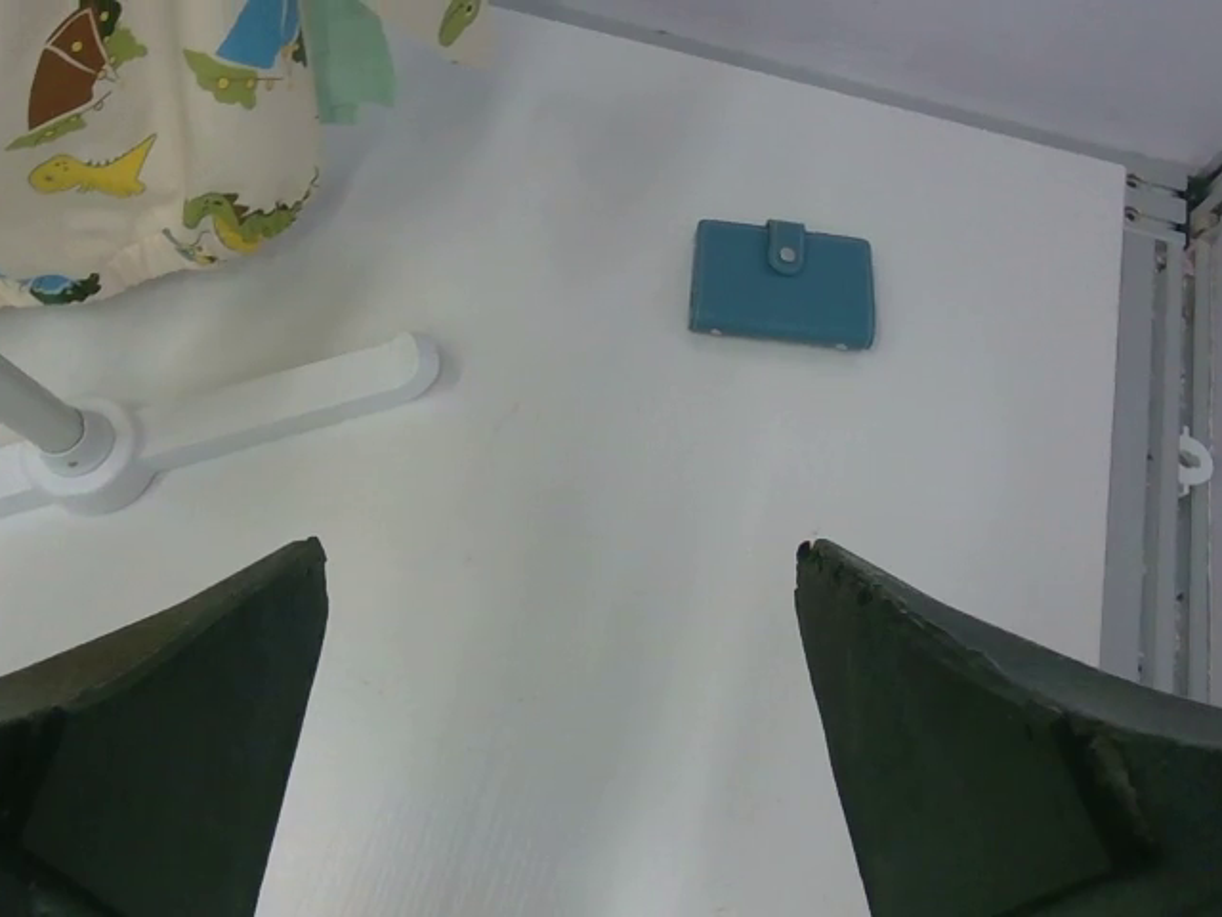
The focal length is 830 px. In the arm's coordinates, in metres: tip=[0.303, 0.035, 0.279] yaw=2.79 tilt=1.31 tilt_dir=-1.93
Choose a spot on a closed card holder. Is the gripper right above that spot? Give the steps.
Closed card holder: pixel (783, 283)
Going straight down, the gripper lands at: (546, 726)
Error right in the picture ≈ 0.134 m
Error up in the picture ≈ 0.243 m
Picture right, in the arm's axes = (cos(yaw), sin(yaw)) = (cos(2.79), sin(2.79)) = (-0.939, 0.344)
Picture up, in the arm's axes = (-sin(yaw), cos(yaw)) = (-0.344, -0.939)
Move = error right × picture right + error up × picture up = 0.134 × (-0.939, 0.344) + 0.243 × (-0.344, -0.939) = (-0.209, -0.182) m
Target = tip + move = (0.303, 0.035) + (-0.209, -0.182) = (0.094, -0.147) m
Length of the move = √((-0.209)² + (-0.182)²) = 0.277 m
Lined up (within 0.02 m)? 0.277 ≥ 0.02, so no
